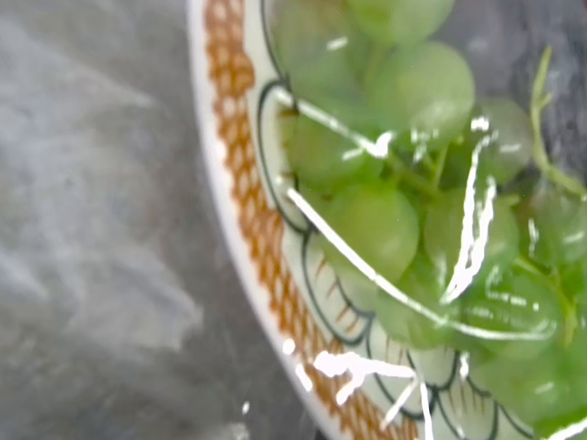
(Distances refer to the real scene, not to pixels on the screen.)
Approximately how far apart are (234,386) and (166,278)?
0.028 m

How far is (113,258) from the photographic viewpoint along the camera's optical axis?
8.6 cm

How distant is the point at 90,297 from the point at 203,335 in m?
0.023

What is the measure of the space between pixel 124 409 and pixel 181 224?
0.036 m

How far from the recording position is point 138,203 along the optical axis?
0.087 m

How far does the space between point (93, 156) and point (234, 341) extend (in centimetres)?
4.7

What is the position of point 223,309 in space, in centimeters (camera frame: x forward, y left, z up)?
(9.4, 1.5, -1.9)

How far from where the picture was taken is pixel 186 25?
3.58 inches

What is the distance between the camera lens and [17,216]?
0.080 metres

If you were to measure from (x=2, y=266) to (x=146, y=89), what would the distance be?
40mm

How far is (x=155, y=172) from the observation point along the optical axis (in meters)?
0.089

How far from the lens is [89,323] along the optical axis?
3.31 inches

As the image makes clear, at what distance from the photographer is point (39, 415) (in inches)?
3.19

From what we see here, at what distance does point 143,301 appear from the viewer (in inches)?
3.46

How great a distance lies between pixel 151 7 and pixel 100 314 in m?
0.059

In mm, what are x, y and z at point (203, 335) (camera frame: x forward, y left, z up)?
(93, 19, -24)

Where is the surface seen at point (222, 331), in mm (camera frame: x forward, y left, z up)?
(94, 15, -23)

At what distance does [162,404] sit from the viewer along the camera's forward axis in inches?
3.51
